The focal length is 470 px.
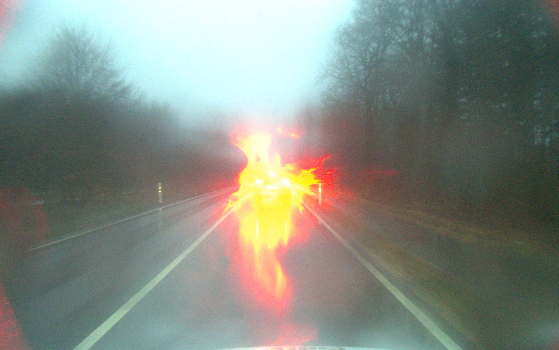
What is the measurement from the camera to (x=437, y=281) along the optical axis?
6.89m

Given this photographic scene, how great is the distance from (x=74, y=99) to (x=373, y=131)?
83.7 feet

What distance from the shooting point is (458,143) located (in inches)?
980

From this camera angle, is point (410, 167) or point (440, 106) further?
point (410, 167)

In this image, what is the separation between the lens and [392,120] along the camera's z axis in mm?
36917

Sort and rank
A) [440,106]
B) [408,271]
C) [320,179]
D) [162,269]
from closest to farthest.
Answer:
[162,269], [408,271], [320,179], [440,106]

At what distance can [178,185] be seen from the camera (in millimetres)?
24580

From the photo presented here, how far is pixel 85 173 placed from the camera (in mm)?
33632

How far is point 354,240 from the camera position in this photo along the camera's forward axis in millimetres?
10135

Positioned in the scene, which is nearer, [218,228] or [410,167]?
[218,228]

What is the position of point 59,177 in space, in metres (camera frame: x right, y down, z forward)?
(-16.62, 0.35, 34.81)

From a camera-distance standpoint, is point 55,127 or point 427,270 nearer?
point 427,270

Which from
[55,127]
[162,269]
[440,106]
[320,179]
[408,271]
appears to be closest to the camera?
[162,269]

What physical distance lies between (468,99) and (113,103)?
915 inches

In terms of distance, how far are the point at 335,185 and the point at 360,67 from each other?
655 cm

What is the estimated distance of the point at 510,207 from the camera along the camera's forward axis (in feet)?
64.4

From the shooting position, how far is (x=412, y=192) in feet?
108

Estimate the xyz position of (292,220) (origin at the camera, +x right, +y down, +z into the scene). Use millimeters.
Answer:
(364, 2091, 21175)

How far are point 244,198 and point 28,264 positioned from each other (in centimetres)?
1653

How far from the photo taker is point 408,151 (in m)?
33.3

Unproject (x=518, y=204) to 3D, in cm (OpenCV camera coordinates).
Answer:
(1099, 142, 2204)

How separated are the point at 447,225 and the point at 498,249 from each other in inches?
207

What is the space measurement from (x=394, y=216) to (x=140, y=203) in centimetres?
1271
